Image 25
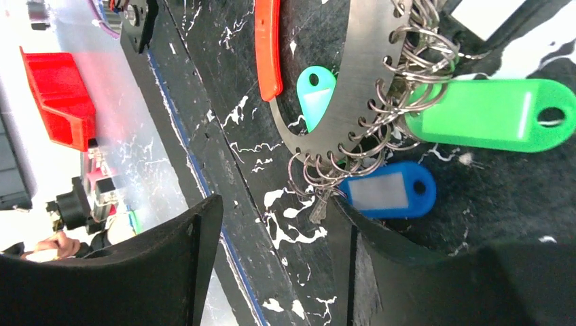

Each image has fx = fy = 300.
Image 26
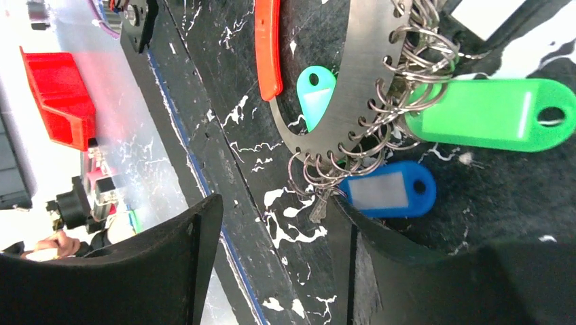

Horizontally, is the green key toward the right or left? Right.
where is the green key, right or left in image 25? Right.
